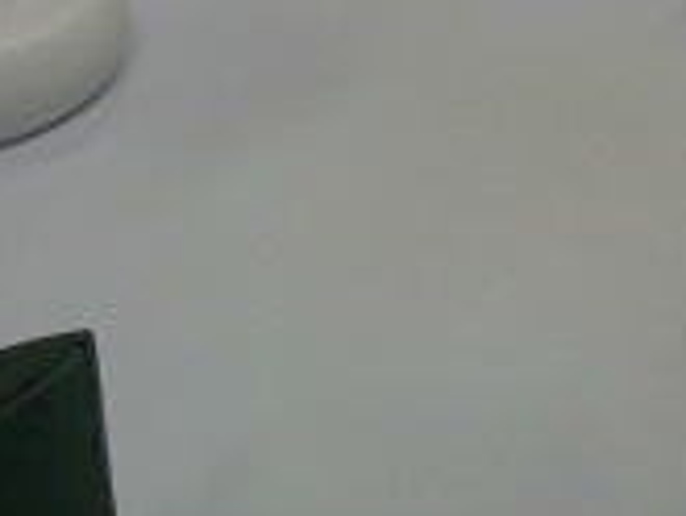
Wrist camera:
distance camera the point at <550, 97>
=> 30.4 cm
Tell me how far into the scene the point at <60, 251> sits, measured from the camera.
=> 23.9 cm
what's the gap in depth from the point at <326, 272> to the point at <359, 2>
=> 11.9 cm
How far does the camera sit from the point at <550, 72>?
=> 31.8 cm
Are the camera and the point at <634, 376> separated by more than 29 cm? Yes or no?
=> no
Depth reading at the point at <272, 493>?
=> 18.2 cm
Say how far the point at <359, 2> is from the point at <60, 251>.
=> 16.8 cm
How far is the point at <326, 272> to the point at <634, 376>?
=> 8.1 cm
